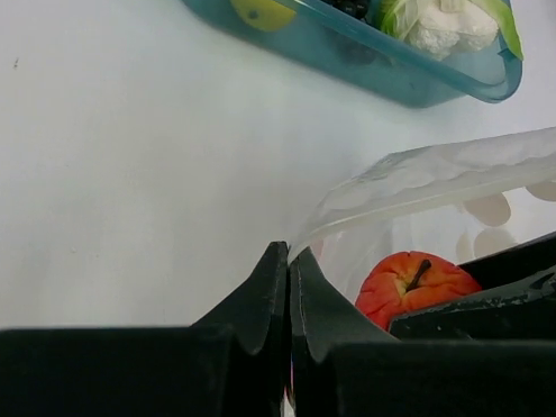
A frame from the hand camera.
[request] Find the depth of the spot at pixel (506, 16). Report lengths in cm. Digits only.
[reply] 39.2
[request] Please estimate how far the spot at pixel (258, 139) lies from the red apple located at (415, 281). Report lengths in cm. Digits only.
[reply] 16.6
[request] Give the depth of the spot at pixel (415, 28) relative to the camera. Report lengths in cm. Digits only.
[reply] 39.3
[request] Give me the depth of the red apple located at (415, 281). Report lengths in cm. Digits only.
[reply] 21.8
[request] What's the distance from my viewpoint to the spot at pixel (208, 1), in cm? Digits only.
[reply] 31.2
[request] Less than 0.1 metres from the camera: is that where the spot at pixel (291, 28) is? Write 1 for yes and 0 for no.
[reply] 0
